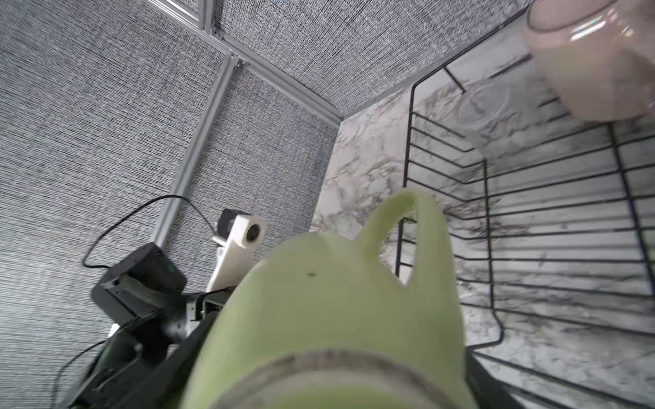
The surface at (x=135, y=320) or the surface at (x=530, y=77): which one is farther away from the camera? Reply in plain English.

The surface at (x=530, y=77) is further.

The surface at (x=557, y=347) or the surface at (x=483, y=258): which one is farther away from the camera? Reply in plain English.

The surface at (x=483, y=258) is further.

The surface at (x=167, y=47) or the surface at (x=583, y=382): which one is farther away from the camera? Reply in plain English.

The surface at (x=167, y=47) is further.

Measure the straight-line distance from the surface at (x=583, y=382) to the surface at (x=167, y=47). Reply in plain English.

Best guess: 36.6 in.

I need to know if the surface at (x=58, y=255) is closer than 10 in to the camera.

No.

